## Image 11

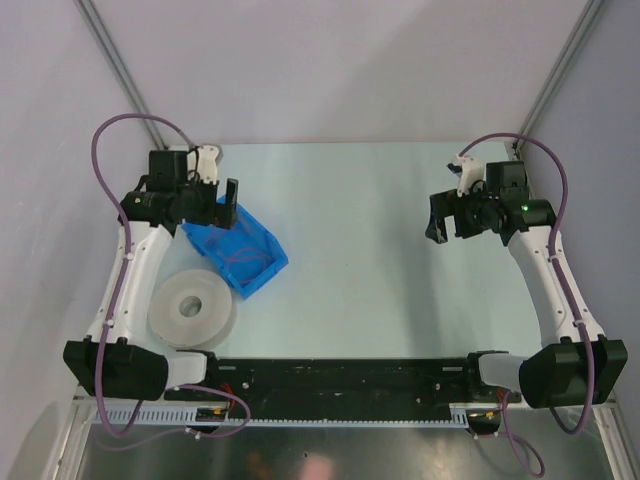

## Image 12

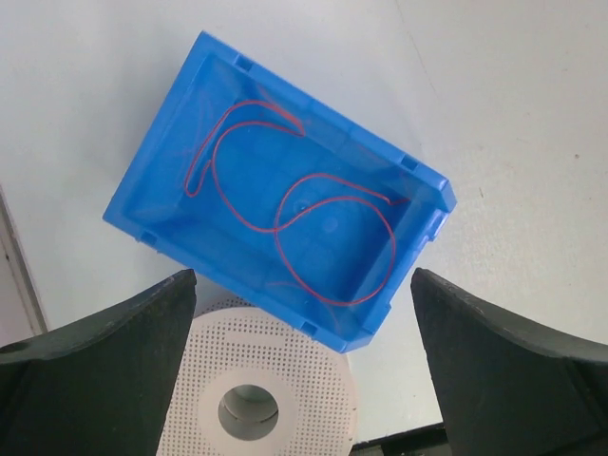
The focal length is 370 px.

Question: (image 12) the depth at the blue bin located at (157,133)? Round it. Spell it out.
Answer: Twenty-seven centimetres

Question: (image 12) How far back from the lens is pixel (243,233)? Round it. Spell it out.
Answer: Thirty-eight centimetres

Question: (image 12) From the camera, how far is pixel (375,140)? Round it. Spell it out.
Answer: Twenty-six centimetres

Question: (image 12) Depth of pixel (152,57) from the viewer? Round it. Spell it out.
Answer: Thirty-six centimetres

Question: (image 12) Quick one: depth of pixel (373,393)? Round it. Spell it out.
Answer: Forty centimetres

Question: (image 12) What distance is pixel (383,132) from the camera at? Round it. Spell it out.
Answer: Thirty-seven centimetres

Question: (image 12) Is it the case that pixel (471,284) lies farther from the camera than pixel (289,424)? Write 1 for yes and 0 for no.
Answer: 1

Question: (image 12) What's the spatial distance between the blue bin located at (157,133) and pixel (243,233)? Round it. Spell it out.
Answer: Fourteen centimetres

